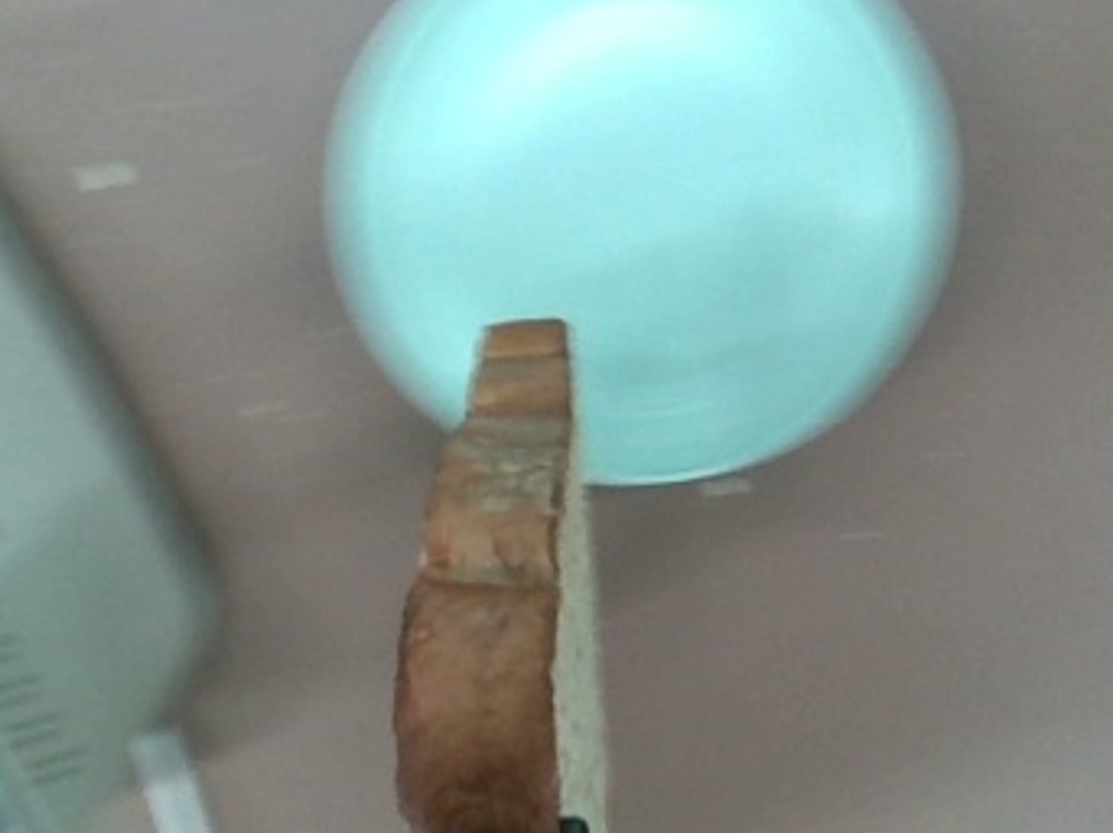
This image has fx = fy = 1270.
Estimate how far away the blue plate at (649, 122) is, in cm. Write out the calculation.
Physical size ≈ 21.6 cm
Edge pixels: (354, 76), (934, 290)
Size in the image = √((934 − 354)² + (290 − 76)²) = 618 px
Distance = focal length × physical size ÷ size in the image = 1270 × 21.6 ÷ 618 = 44.4 cm
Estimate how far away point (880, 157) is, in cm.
43.0
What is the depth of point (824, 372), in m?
0.456
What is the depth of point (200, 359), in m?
0.471
